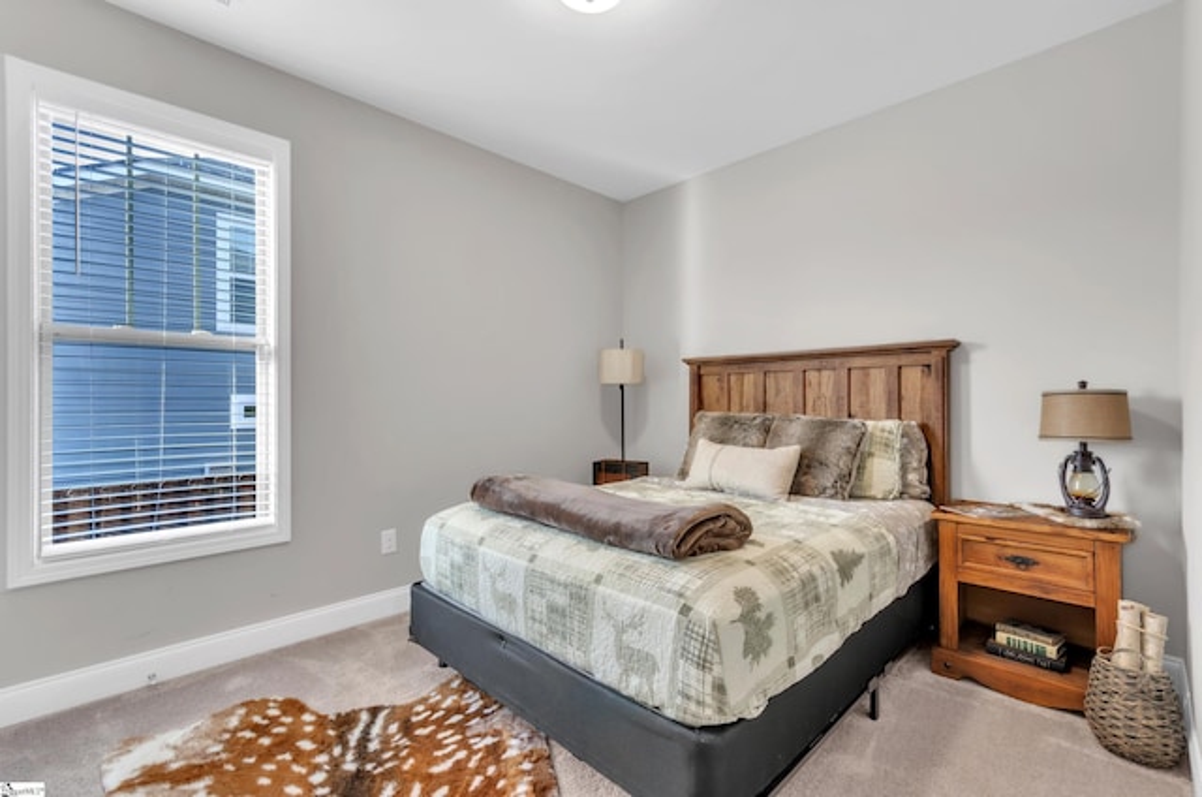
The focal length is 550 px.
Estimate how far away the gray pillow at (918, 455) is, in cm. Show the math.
Edge pixels: (915, 421), (917, 499)
Physical size ≈ 37.8 cm
Apparent size = √((917 - 915)² + (499 - 421)²) = 78 px
Depth = focal length · physical size / apparent size = 550 · 37.8 / 78 = 266.5 cm
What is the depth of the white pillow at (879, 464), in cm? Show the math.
Edge pixels: (876, 419), (876, 499)
Physical size ≈ 38.5 cm
Apparent size = 499 - 419 = 80 px
Depth = focal length · physical size / apparent size = 550 · 38.5 / 80 = 264.7 cm
